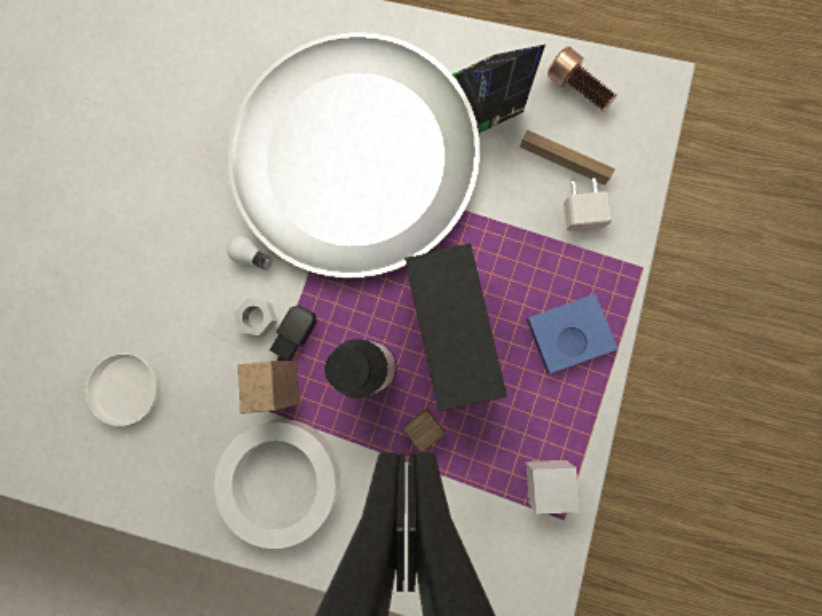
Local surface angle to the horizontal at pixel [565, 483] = 0 degrees
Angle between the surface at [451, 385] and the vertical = 90 degrees
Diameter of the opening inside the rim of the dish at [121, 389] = 65 mm
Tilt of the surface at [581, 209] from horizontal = 2 degrees
